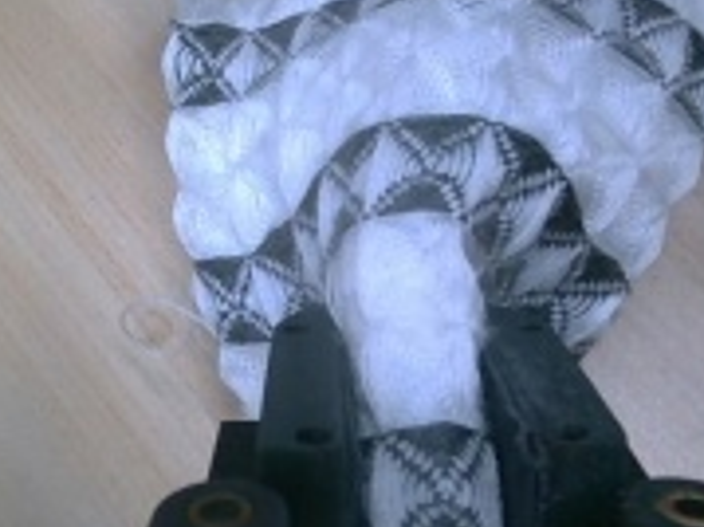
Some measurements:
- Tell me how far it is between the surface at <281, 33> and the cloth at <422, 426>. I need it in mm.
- Around 55 millimetres, point to point.
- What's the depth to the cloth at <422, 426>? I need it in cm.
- Maybe 8.2 centimetres.
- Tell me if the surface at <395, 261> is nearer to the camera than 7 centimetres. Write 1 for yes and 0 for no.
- 0
